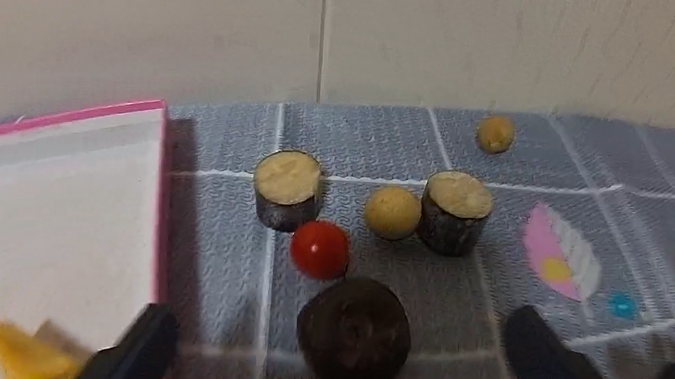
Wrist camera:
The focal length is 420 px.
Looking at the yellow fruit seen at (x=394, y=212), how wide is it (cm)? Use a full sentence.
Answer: To grasp the yellow fruit seen at (x=394, y=212), the gripper must open about 2.7 centimetres.
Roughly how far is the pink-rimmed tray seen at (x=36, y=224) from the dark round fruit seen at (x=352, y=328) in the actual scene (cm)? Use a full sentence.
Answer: The pink-rimmed tray seen at (x=36, y=224) and the dark round fruit seen at (x=352, y=328) sit about 18.4 centimetres from each other.
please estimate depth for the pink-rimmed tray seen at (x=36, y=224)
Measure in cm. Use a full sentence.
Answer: From the viewpoint of this photo, the pink-rimmed tray seen at (x=36, y=224) is 18.9 centimetres away.
